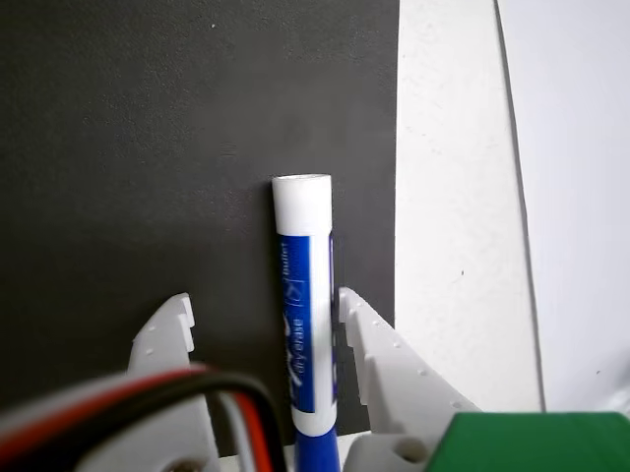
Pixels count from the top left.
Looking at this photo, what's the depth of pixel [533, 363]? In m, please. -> Close to 0.170 metres.
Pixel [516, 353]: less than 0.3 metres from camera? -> Yes
